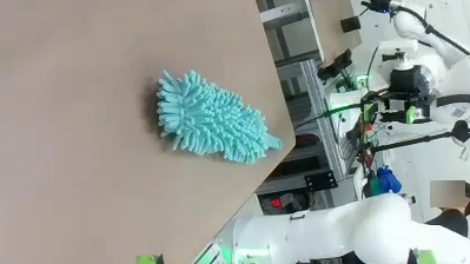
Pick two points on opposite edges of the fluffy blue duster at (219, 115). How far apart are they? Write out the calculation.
Physical size ≈ 10.3 cm
Opposite edges: (212, 152), (225, 90)
Apparent size = √((225 − 212)² + (152 − 90)²) = 63 px
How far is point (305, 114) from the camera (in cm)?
206.2
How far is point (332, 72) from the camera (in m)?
1.923
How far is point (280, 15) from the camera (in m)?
1.810
